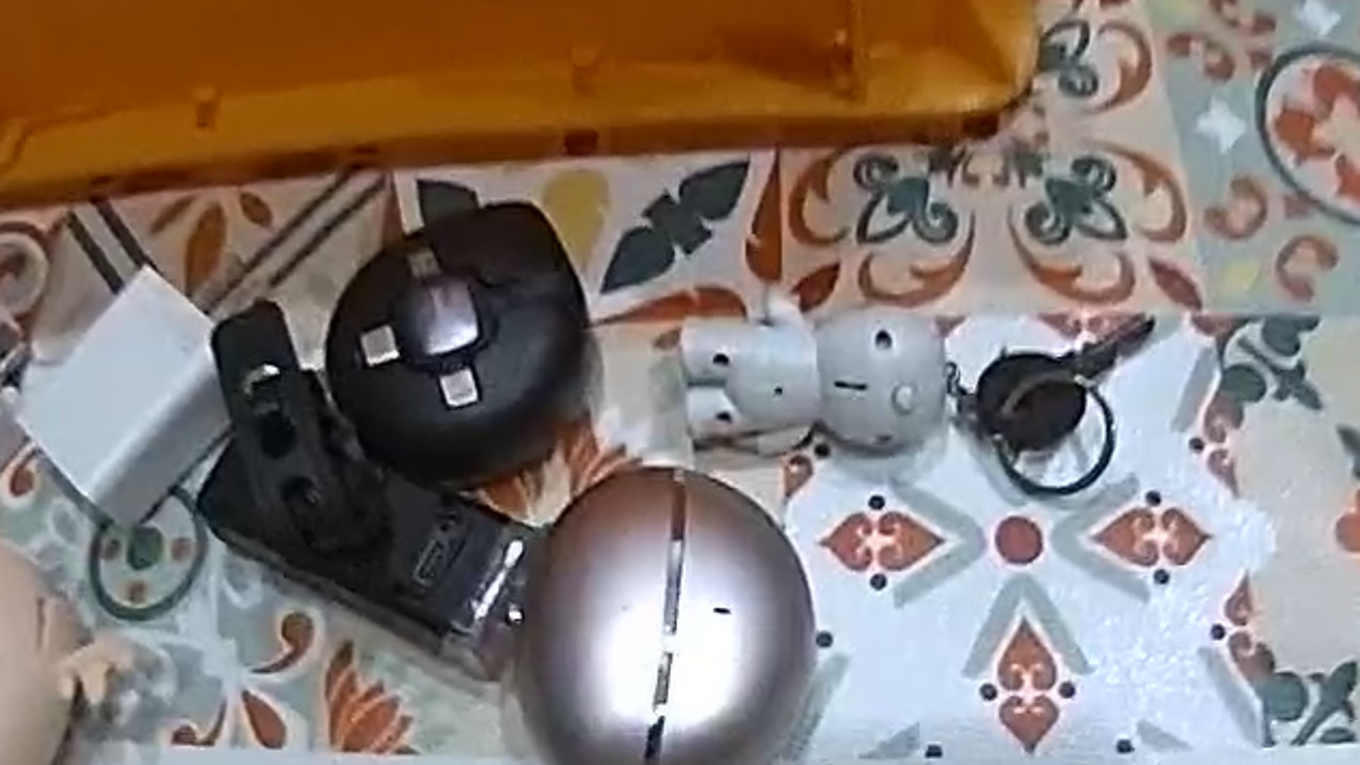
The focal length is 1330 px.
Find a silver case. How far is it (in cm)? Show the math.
Position in the image: (669, 654)
Opposite edges: (517, 641), (817, 648)
Apparent size = √((817 − 517)² + (648 − 641)²) = 300 px
Actual size ≈ 5.2 cm
Distance from the camera = focal length × actual size ÷ apparent size = 1330 × 5.2 ÷ 300 = 23.1 cm
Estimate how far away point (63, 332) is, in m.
0.301
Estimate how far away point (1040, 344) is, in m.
0.266
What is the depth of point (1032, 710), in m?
0.239
